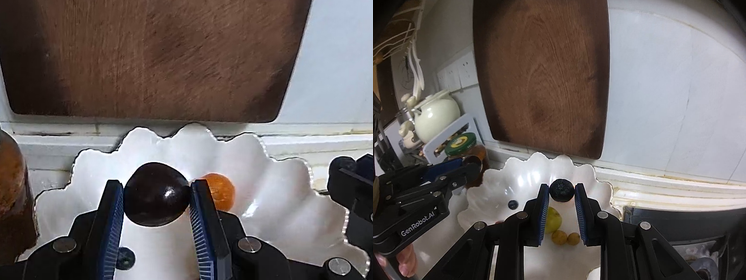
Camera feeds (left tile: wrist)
For my depth test, please say which of the orange fruit @ (221, 190) and the dark plum @ (156, 195) is the farther object.

The orange fruit, I'd say.

Tell me how wide the dark plum @ (156, 195) is.

About 1.1 inches, judging by the image.

From this vantage point, how far off is the blueberry @ (126, 258)?

That's 9.8 inches.

What's the camera depth reading for the white scalloped plate @ (287, 210)?

11.1 inches or so.

